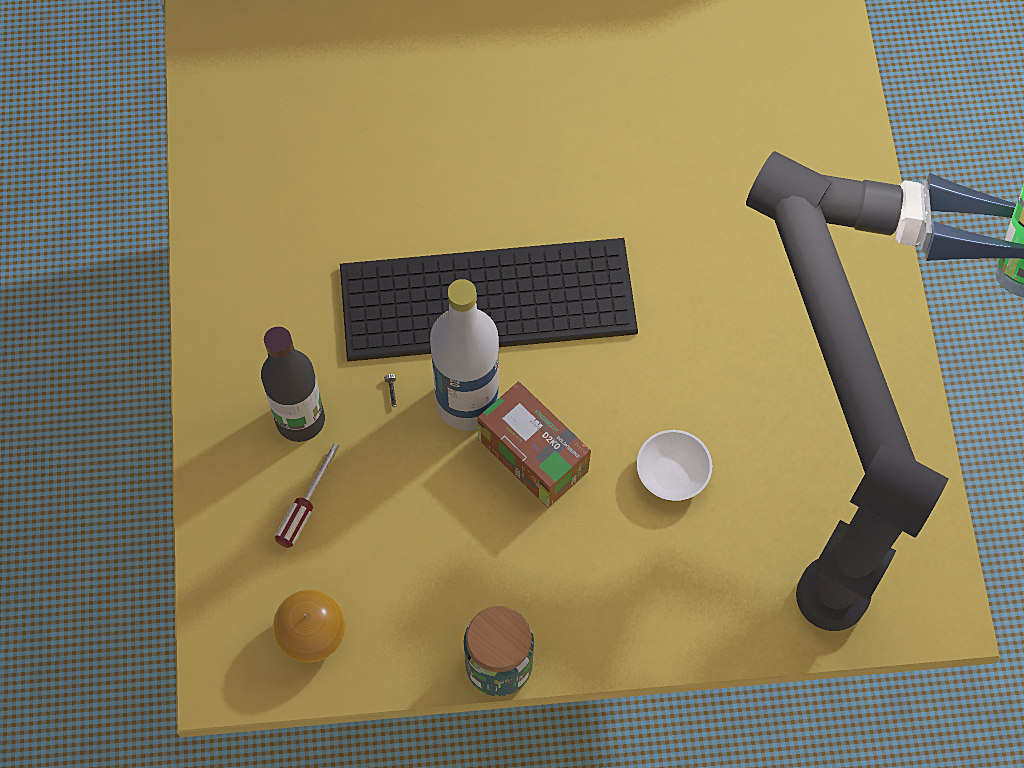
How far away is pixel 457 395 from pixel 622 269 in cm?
30.5

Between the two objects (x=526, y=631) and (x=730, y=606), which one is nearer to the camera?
(x=526, y=631)

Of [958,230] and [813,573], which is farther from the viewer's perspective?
[813,573]

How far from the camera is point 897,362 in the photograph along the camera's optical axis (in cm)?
214.2

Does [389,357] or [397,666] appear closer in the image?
[397,666]

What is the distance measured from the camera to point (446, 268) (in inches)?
85.44

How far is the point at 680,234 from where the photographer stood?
2.210m

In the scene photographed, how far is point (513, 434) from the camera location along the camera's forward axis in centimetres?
202.3

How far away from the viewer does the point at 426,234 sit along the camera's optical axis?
2208mm

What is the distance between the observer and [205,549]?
2043mm

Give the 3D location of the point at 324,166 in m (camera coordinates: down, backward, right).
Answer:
(-0.280, -2.246, -0.241)

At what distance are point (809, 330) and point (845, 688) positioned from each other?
2.601ft

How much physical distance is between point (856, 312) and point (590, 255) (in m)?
0.547

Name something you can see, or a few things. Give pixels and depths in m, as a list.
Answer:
- jar [498, 651]: 1.875 m
- bowl [674, 465]: 2.083 m

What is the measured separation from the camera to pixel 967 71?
3.164 metres

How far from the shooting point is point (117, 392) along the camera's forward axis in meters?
2.908

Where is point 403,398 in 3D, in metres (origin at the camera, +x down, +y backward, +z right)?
(0.018, -2.120, -0.132)

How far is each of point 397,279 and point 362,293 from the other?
0.153ft
